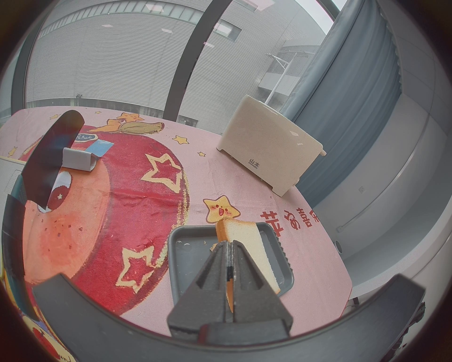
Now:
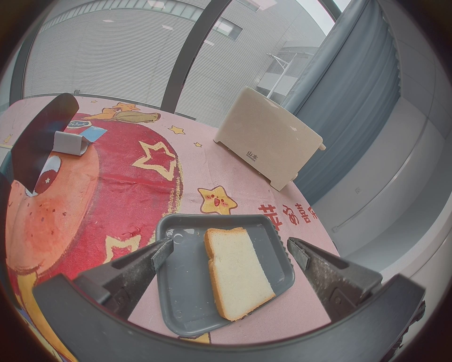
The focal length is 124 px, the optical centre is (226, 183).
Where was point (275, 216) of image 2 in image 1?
[277, 222]
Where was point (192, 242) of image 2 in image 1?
[199, 251]
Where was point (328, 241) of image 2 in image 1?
[329, 244]
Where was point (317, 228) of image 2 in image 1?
[319, 232]
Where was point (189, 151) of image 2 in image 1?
[194, 161]
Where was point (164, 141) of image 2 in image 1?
[169, 152]
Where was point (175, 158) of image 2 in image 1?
[181, 170]
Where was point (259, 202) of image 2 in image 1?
[261, 209]
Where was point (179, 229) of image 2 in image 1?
[187, 239]
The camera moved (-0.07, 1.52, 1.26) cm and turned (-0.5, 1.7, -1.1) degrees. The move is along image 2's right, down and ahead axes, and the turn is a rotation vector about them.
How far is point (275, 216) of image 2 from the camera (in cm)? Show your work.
Match in image 1: (277, 222)
Lens distortion: small
With the camera's turn undone = (277, 222) rotated by (0.5, -1.7, 1.1) degrees = (272, 221)
Parallax in y = 221 - 216 = 5 px, too small to triangulate
Depth by eye ≈ 22.4 cm
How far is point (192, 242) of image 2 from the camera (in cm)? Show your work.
Match in image 1: (199, 251)
Lens distortion: too large to triangulate
Depth by eye ≈ 11.5 cm
